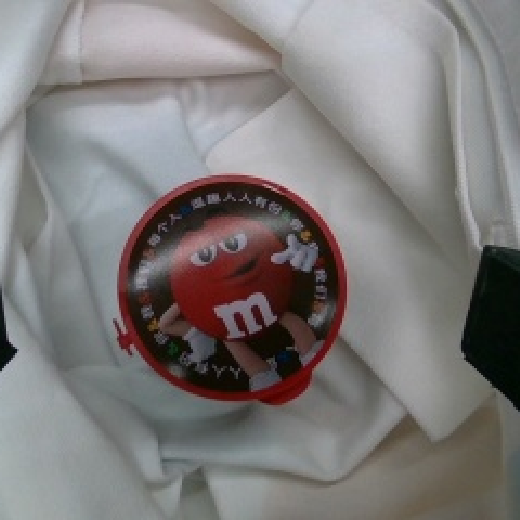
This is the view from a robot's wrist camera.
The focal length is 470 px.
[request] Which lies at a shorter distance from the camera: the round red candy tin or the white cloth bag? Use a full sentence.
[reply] The nearer to the camera, of the round red candy tin and the white cloth bag, is the round red candy tin.
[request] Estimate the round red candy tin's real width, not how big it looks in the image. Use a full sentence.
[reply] The width across the round red candy tin works out to 62mm.
